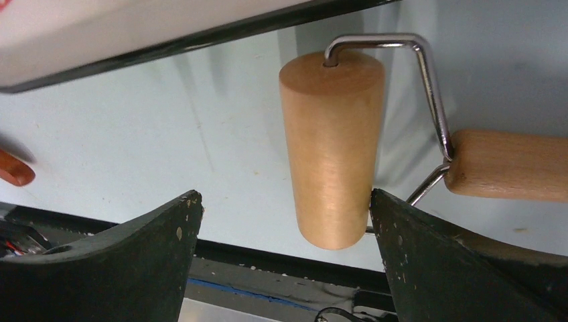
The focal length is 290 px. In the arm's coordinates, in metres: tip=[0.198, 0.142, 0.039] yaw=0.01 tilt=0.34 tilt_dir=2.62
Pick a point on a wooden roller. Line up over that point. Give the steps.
Wooden roller: pixel (332, 95)
Spot straight below the gripper: (299, 160)
Gap right in the picture ≈ 0.020 m
Gap up in the picture ≈ 0.064 m
Picture right, in the arm's axes = (cos(yaw), sin(yaw)) = (cos(0.01), sin(0.01)) = (1.000, 0.010)
Picture up, in the arm's axes = (-sin(yaw), cos(yaw)) = (-0.010, 1.000)
Move = gap right * picture right + gap up * picture up = 0.020 * (1.000, 0.010) + 0.064 * (-0.010, 1.000) = (0.019, 0.064) m
Goal = tip + move = (0.198, 0.142) + (0.019, 0.064) = (0.217, 0.206) m
Length of the move = sqrt(0.019^2 + 0.064^2) = 0.067 m
Lined up before moving (within 0.02 m)? 0.067 >= 0.02, so no
